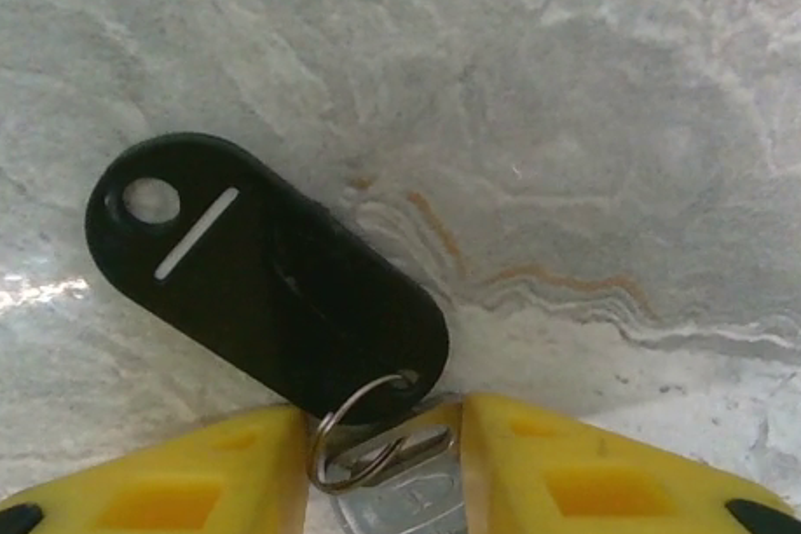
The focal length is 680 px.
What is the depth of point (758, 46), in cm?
8.2
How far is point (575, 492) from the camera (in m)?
0.07
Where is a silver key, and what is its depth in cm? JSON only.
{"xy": [409, 510], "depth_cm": 10.0}
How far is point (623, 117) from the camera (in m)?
0.08
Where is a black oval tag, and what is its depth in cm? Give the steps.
Position in the image: (267, 280)
Edge pixels: (106, 172), (434, 383)
Apparent span = sqrt((434 - 106)**2 + (383 - 172)**2) = 390 px
Physical span ~ 4.8 cm
Depth = focal length * physical span / apparent span = 680 * 4.8 / 390 = 8.4 cm
